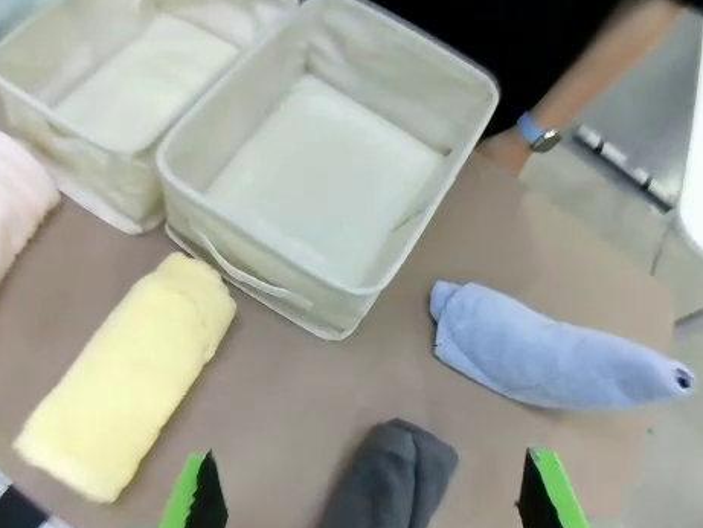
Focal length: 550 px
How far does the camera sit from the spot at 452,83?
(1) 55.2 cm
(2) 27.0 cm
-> 1
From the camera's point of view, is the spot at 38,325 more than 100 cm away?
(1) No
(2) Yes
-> 1
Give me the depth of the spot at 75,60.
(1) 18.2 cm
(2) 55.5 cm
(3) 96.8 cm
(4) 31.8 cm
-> 2
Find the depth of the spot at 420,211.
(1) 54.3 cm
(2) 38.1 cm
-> 1
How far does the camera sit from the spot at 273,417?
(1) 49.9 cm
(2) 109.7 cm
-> 1
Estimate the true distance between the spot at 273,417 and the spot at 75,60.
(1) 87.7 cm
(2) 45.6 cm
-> 2
